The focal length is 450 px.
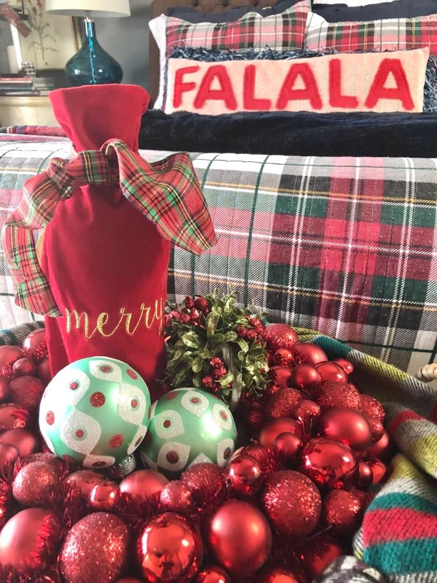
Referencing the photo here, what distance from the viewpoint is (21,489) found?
0.41 m

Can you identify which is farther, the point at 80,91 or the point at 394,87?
the point at 394,87

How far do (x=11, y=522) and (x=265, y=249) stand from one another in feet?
1.83

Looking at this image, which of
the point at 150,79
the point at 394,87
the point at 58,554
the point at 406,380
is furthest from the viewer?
the point at 150,79

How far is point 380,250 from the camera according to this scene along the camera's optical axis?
738 mm

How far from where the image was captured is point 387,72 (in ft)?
4.77

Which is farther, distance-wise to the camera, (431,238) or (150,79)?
(150,79)

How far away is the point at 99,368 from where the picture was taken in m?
0.45

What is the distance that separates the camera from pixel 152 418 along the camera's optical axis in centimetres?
50

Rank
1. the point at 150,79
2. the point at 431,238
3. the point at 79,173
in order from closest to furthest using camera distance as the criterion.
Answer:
the point at 79,173
the point at 431,238
the point at 150,79

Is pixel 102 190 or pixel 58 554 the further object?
pixel 102 190

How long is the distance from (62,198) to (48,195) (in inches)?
0.6

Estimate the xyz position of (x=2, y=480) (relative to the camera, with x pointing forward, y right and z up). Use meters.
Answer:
(0.43, -0.21, -0.18)

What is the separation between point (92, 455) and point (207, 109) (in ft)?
4.61

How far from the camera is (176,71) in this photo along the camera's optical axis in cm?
168

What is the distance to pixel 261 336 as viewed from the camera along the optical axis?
62 centimetres

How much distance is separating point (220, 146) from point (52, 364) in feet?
2.47

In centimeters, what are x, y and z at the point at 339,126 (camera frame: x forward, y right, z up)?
(102, 28, 38)

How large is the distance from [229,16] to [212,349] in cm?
189

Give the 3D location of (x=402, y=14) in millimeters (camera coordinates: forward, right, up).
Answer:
(1766, 726, 1090)

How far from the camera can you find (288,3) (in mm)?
1961

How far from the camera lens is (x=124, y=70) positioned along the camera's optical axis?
8.95 feet

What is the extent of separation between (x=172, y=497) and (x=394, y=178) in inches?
24.5
